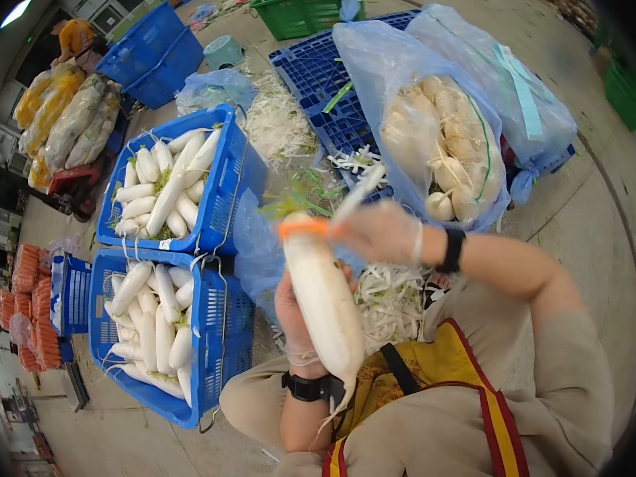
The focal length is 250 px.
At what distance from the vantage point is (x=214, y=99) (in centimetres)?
96.1

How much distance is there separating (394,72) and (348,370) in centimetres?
63.8

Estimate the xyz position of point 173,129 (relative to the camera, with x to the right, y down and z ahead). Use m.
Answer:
(-0.544, -0.421, 0.744)

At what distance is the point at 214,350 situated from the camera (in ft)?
1.833

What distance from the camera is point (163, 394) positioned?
525 millimetres

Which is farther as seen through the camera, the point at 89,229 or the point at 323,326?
the point at 89,229

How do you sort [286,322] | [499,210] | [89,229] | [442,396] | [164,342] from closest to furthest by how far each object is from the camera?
[442,396], [286,322], [499,210], [164,342], [89,229]

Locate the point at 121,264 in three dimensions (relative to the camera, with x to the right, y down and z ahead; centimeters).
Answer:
(-81.6, 10.5, 77.2)

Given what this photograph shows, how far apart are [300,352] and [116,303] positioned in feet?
2.299

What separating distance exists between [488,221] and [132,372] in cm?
114.8

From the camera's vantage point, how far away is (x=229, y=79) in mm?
972

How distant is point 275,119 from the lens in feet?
3.318

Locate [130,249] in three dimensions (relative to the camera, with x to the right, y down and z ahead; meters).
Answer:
(-0.595, 0.031, 0.611)

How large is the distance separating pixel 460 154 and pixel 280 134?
762 millimetres

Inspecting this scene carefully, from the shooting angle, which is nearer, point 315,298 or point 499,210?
point 315,298

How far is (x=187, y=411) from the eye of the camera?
481mm

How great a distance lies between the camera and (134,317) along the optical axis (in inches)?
24.00

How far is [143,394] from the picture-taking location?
1.637 feet

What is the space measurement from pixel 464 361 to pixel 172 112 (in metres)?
2.181

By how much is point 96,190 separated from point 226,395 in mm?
2426

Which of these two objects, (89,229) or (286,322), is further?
(89,229)

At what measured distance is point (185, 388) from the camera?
52.2cm

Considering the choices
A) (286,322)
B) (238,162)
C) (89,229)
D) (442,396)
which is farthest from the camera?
(89,229)
